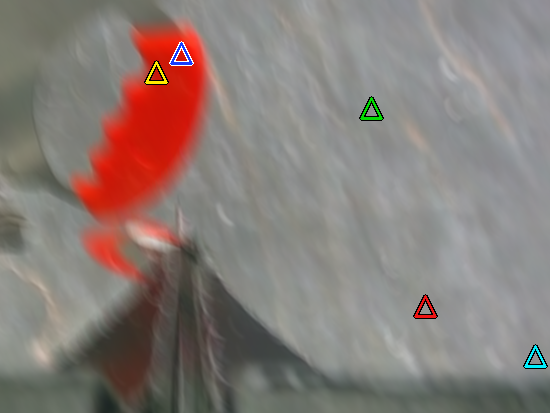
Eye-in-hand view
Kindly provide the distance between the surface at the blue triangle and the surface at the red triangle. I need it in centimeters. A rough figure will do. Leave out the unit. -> 37
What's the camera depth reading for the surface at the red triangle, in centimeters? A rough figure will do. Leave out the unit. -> 50
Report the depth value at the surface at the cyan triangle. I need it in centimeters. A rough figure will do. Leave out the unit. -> 52
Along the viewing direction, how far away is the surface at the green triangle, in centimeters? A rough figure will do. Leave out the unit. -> 57
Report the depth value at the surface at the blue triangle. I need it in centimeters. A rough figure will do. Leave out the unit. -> 18
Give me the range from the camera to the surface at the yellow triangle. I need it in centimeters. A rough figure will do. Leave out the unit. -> 19
